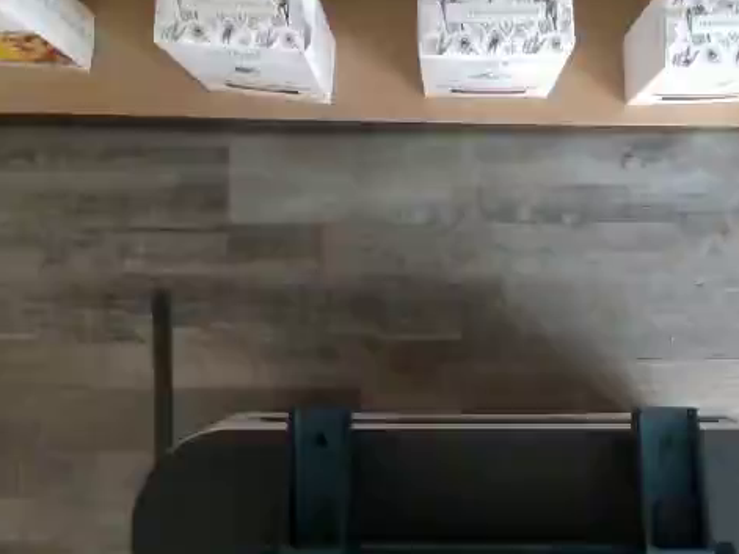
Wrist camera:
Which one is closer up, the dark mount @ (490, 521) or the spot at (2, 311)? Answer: dark mount @ (490, 521)
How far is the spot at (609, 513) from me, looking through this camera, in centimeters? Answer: 65
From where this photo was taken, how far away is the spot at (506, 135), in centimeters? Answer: 99
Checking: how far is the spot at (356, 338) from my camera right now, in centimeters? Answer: 100
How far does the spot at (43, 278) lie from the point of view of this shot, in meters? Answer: 1.04
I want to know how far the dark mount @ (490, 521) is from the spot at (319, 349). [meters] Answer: 0.39
